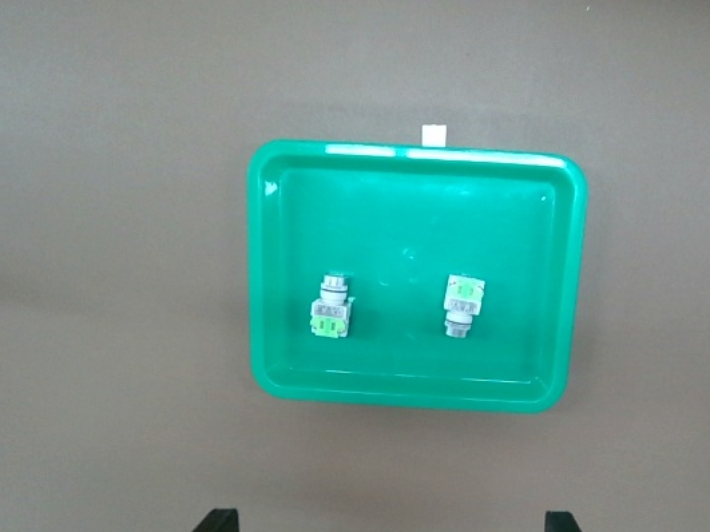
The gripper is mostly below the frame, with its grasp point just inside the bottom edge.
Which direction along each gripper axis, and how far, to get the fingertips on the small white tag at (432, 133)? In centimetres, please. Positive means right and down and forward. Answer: 1.5, -22.5, 37.7
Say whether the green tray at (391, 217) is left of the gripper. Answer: yes
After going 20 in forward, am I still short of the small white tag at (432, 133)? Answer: no
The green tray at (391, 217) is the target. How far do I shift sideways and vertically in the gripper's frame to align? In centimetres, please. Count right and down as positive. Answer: -2.7, -14.3
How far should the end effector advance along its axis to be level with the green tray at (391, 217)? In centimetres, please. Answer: 38.9
